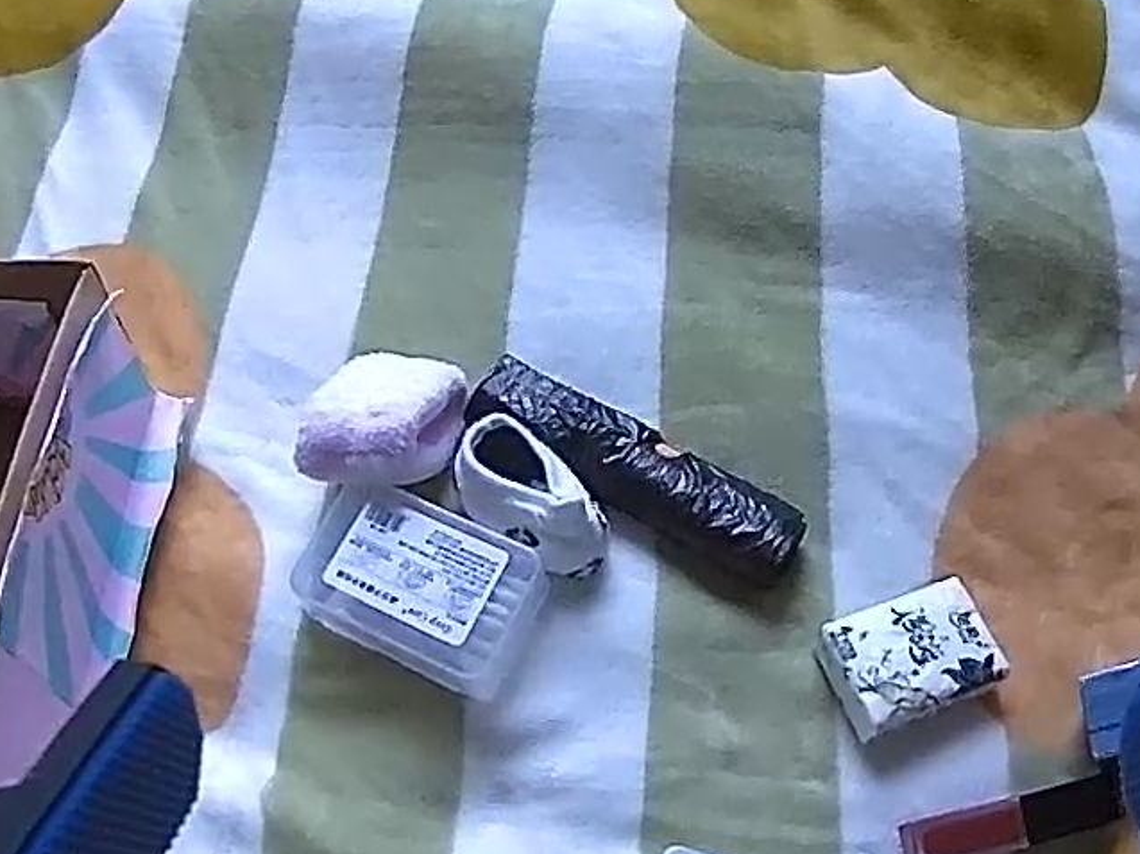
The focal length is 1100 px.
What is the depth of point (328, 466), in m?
0.40
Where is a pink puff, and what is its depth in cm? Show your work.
Pixel: (382, 419)
Endpoints: (301, 410), (461, 433)
Apparent size = sqrt((461 - 301)**2 + (433 - 410)**2) = 162 px
True size ~ 6.4 cm
Depth = focal length * true size / apparent size = 1100 * 6.4 / 162 = 43.5 cm
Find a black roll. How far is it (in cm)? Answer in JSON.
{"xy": [654, 478], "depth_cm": 43.1}
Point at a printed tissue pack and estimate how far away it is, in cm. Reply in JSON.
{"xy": [913, 657], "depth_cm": 39.1}
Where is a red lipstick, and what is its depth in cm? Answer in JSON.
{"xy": [1012, 822], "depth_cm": 36.0}
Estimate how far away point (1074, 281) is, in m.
0.47
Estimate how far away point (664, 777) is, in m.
0.38
